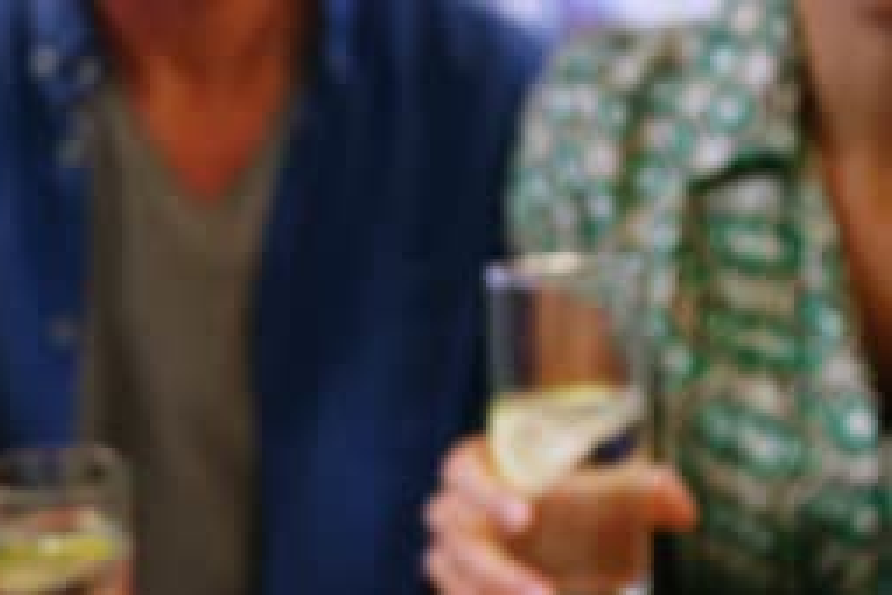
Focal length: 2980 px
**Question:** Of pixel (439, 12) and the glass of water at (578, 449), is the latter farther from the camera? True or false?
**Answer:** false

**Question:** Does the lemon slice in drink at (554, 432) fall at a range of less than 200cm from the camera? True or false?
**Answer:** true

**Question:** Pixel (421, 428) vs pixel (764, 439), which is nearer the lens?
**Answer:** Of pixel (421, 428) and pixel (764, 439), nearest the camera position is pixel (764, 439).

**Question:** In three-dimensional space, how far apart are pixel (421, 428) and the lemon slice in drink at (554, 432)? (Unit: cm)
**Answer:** distance from pixel (421, 428) to the lemon slice in drink at (554, 432) is roughly 38cm

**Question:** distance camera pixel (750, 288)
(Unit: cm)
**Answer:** Seen from the camera, pixel (750, 288) lies at a depth of 140cm.

